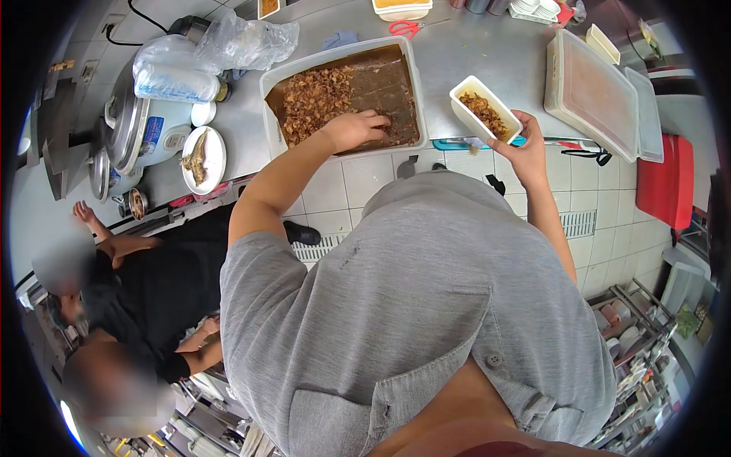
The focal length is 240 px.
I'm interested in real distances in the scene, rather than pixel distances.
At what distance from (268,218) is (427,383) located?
294 millimetres

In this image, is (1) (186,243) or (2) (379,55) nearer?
(2) (379,55)

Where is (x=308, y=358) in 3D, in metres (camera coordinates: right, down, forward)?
(-0.047, 0.098, 0.154)

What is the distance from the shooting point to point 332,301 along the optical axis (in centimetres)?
18.9

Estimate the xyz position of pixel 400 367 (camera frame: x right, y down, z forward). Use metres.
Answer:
(0.021, 0.095, 0.140)

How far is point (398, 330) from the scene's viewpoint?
6.43 inches

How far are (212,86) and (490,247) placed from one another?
2.447 ft

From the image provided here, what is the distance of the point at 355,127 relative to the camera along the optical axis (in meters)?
0.440

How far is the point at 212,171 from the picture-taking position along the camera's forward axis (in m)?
0.635

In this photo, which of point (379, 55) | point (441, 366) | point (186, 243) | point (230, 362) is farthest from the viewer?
point (186, 243)

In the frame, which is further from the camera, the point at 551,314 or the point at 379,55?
the point at 379,55

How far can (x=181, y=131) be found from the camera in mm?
544

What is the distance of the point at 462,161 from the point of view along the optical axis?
1.232 m

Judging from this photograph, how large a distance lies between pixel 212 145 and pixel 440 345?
0.838 metres

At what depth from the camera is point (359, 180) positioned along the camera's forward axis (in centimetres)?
139.4

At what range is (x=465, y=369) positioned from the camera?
13.5cm

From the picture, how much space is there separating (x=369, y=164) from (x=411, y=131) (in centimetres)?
83.4

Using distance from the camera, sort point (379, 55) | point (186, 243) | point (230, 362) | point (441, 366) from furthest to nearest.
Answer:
point (186, 243)
point (379, 55)
point (230, 362)
point (441, 366)

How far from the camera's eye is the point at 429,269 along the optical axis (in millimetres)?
192

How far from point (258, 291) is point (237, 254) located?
0.069m

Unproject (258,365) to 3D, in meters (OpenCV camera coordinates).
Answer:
(-0.088, 0.107, 0.145)

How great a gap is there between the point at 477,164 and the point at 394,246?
47.78 inches
